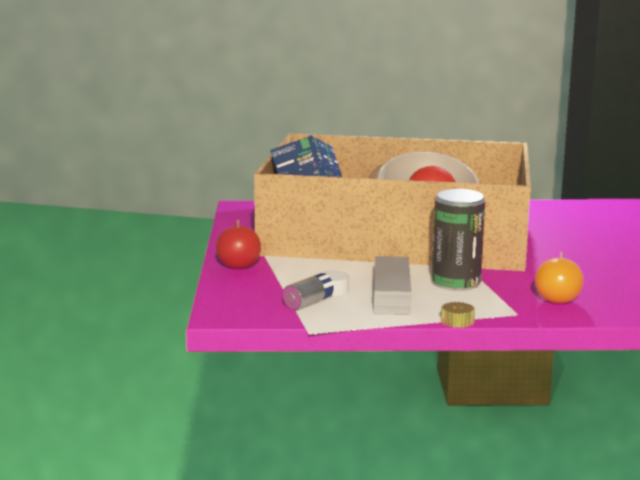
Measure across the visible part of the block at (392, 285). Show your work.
Physical size ≈ 4.5 cm
Endpoints: (374, 285), (410, 285)
Size in the image = 410 - 374 = 36 px
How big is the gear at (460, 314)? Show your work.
Physical size ≈ 4.0 cm
Endpoints: (441, 314), (474, 314)
Size in the image = 474 - 441 = 33 px
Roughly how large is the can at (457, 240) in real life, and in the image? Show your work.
Physical size ≈ 13.2 cm
Endpoints: (456, 290), (460, 189)
Size in the image = √((460 - 456)² + (290 - 189)²) = 101 px
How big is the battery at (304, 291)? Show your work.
Physical size ≈ 6.8 cm
Endpoints: (284, 300), (332, 281)
Size in the image = √((332 - 284)² + (300 - 281)²) = 52 px
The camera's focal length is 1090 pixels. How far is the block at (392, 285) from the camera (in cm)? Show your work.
Distance = focal length · physical size / size in the image = 1090 · 4.5 / 36 = 136.2 cm
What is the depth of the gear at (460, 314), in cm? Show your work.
Distance = focal length · physical size / size in the image = 1090 · 4.0 / 33 = 132.1 cm
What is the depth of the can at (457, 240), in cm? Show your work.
Distance = focal length · physical size / size in the image = 1090 · 13.2 / 101 = 142.5 cm
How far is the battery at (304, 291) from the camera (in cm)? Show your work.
Distance = focal length · physical size / size in the image = 1090 · 6.8 / 52 = 142.5 cm
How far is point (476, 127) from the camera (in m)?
4.200
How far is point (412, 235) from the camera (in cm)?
151.2
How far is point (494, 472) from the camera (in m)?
2.648
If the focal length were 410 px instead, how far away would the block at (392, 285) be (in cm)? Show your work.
Distance = focal length · physical size / size in the image = 410 · 4.5 / 36 = 51.2 cm
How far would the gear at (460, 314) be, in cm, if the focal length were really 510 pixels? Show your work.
Distance = focal length · physical size / size in the image = 510 · 4.0 / 33 = 61.8 cm
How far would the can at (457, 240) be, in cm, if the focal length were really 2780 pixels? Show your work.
Distance = focal length · physical size / size in the image = 2780 · 13.2 / 101 = 363.3 cm
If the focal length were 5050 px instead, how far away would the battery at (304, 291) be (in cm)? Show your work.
Distance = focal length · physical size / size in the image = 5050 · 6.8 / 52 = 660.4 cm
